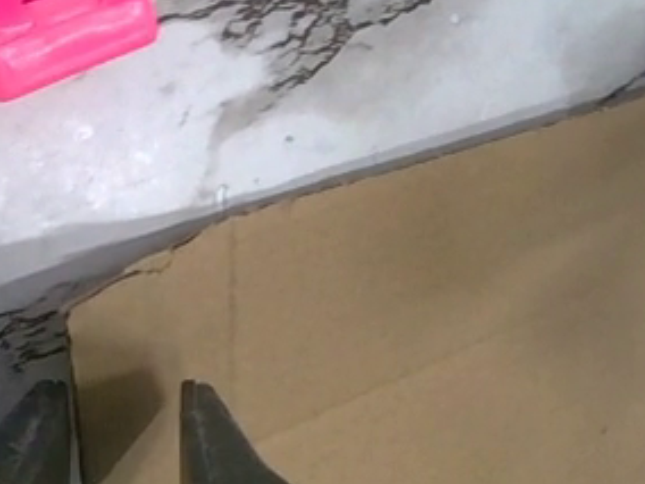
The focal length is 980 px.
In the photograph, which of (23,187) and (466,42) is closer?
(23,187)

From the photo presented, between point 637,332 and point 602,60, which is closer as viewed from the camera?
point 602,60

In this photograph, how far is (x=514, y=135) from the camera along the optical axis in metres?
0.209

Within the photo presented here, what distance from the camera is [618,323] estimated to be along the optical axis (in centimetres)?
26.0

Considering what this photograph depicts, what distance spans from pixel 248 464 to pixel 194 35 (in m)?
0.070

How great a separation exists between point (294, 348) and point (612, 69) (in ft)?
0.324

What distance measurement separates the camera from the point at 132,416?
0.159 metres

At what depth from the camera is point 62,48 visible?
0.116 meters

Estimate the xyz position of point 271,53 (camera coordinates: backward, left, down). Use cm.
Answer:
(-15.9, 0.9, -3.0)

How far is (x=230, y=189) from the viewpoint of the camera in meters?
0.162

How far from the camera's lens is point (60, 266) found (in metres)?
0.144

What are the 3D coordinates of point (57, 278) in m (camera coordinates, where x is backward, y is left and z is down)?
(-0.144, 0.040, 0.005)

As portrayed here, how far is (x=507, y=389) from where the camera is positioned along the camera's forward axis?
23.5cm

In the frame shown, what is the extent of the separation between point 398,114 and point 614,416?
0.129 metres

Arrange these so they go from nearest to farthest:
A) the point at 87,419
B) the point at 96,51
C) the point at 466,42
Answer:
the point at 96,51
the point at 87,419
the point at 466,42

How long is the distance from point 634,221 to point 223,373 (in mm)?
123

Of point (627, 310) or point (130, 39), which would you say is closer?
point (130, 39)

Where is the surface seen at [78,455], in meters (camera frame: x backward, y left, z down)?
(-0.156, 0.040, 0.035)

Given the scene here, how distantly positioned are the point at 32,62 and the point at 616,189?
161 millimetres

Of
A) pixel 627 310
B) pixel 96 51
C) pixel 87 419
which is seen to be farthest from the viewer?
pixel 627 310

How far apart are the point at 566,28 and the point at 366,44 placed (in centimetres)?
5.7

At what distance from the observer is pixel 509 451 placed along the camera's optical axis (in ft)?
0.797

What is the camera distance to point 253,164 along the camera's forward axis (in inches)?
6.45
